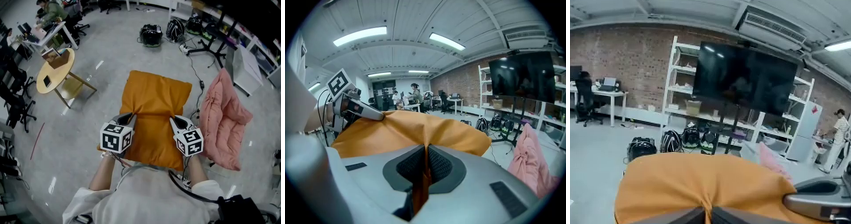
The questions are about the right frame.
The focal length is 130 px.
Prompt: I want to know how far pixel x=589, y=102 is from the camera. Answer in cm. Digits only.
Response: 222.8

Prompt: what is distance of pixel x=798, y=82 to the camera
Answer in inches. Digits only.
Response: 114.1

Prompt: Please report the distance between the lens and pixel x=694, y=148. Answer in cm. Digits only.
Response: 238.9

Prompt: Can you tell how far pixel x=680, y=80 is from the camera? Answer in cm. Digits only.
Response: 310.3

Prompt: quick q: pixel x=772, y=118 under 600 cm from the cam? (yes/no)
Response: Yes

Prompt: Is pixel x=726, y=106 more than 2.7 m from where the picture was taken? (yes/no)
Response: No

